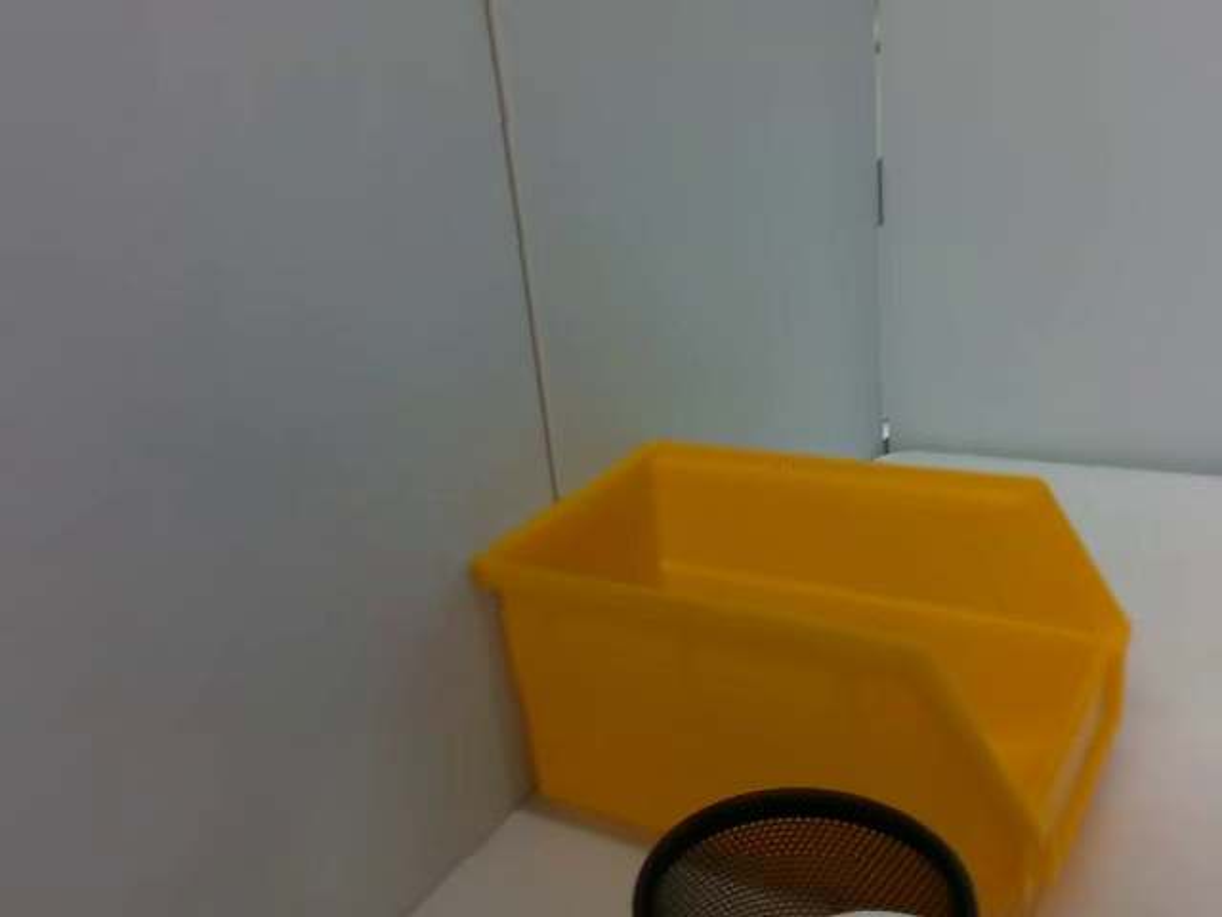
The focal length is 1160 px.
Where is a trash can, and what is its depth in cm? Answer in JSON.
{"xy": [821, 652], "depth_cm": 37.6}
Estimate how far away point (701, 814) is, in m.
0.316
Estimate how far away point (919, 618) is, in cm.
49.1
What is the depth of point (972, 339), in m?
0.785
